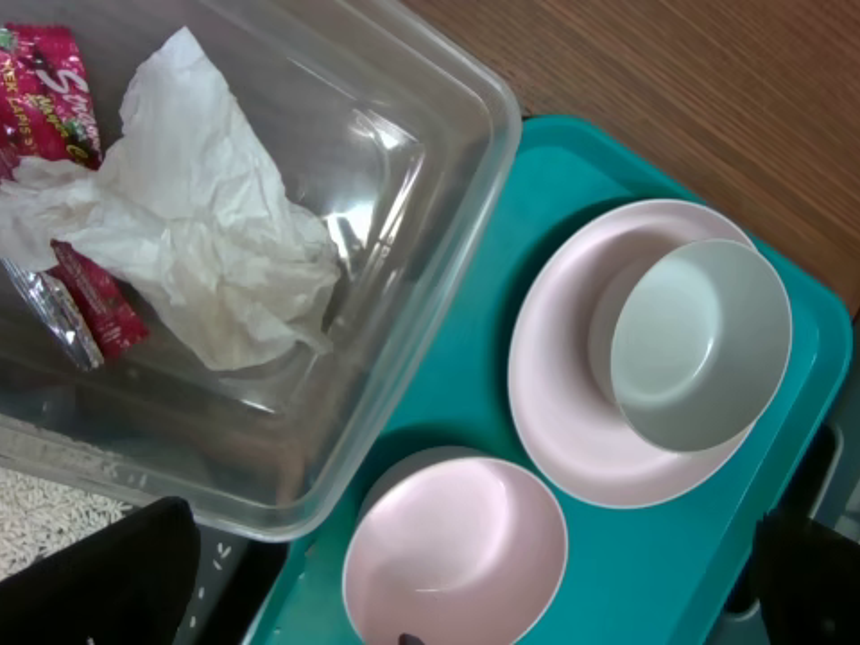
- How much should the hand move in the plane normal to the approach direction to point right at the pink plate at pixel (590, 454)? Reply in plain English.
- Aligning the claw with the pink plate at pixel (590, 454) in the end effector's frame takes 2.7 in right and 6.2 in down.
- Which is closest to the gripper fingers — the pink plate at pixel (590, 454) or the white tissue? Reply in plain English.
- From the fingertips, the nearer of the pink plate at pixel (590, 454) and the white tissue is the white tissue.
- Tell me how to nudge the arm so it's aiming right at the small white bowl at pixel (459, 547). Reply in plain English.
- Aligning the claw with the small white bowl at pixel (459, 547) in the gripper's own frame takes 0.4 in left and 7.6 in down.
